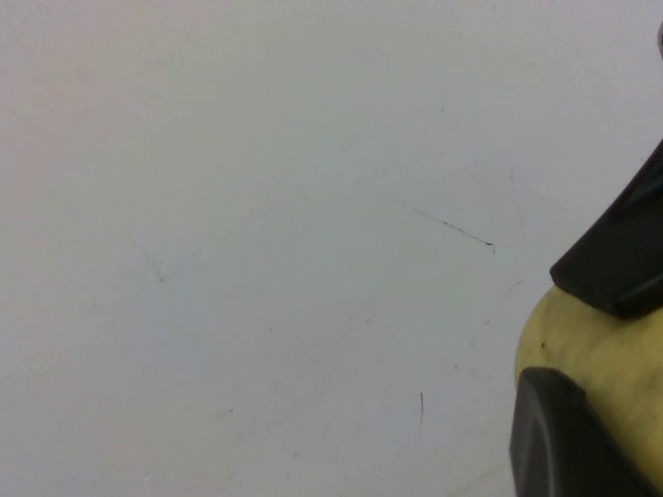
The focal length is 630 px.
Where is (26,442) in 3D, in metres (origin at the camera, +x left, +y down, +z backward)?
(0.226, 0.141, -0.481)

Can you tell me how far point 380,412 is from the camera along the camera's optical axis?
522 millimetres

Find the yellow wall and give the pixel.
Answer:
(601, 352)

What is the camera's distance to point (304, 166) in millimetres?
501

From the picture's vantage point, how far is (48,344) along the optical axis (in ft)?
1.572

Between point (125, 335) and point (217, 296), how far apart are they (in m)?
0.077

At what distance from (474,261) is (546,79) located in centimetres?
17.6

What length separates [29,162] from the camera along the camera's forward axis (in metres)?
0.468

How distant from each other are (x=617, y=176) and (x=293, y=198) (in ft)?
1.061

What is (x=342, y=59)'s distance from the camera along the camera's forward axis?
50.5 cm

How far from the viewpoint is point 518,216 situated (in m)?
0.568

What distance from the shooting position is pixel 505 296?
57.0 centimetres

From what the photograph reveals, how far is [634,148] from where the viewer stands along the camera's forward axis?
0.606 m

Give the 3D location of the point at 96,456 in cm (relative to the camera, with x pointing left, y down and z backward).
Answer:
(17.6, 15.4, -48.8)

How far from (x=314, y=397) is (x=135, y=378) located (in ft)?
0.454
